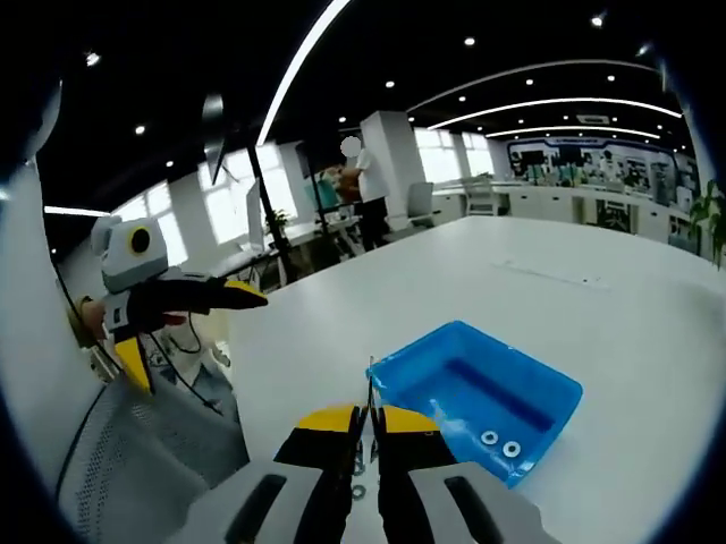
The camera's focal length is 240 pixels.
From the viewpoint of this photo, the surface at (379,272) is 62.2 centimeters away.
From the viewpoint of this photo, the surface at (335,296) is 54.3 centimeters away.
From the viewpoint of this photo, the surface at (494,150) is 474.6 centimeters away.
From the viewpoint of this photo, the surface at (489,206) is 236.5 centimeters away.
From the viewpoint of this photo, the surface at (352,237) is 247.5 centimeters away.
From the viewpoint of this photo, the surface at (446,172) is 458.5 centimeters away.
